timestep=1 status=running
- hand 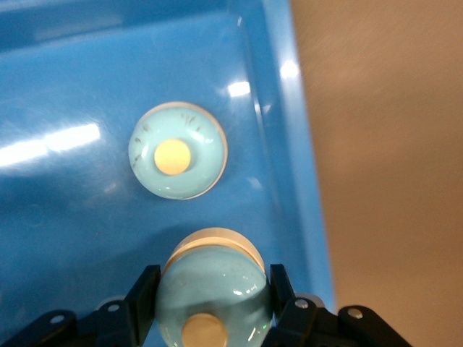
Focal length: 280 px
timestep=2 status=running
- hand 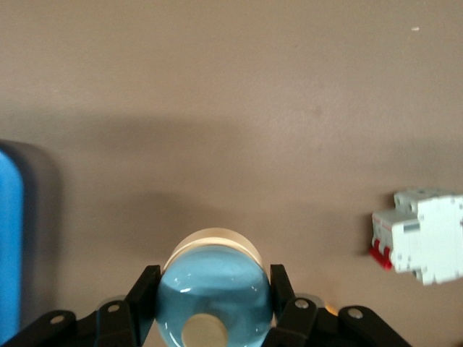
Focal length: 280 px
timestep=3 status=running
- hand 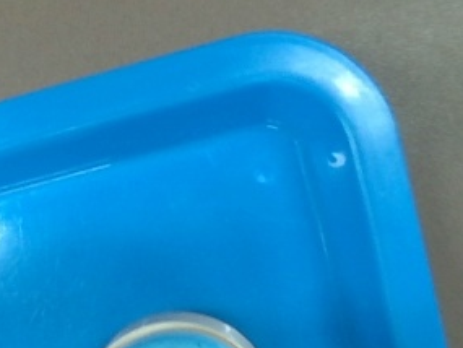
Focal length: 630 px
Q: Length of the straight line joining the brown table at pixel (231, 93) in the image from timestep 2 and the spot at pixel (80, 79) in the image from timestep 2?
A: 13.3 centimetres.
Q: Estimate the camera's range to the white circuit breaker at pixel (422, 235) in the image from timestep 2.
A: 23.7 centimetres.
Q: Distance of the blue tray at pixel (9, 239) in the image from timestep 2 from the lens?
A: 23.6 centimetres.
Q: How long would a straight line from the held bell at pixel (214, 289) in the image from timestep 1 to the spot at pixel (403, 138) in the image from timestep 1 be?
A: 18.1 centimetres.
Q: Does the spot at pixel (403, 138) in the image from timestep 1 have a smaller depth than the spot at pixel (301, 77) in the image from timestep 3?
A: Nope.
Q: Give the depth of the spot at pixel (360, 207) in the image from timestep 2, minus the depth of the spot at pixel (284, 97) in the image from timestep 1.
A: 9.7 centimetres.
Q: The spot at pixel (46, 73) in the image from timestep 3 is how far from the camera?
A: 21.3 centimetres.
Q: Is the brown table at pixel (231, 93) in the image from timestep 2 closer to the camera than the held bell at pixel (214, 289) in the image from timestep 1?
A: Nope.
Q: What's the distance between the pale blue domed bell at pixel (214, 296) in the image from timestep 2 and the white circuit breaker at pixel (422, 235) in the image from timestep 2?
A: 20.5 centimetres.
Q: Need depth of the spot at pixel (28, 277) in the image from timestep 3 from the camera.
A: 20.9 centimetres.
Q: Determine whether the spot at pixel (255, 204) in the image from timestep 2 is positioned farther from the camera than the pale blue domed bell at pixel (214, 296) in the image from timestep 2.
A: Yep.
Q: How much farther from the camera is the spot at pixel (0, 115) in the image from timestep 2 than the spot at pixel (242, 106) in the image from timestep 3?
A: 5.5 centimetres.
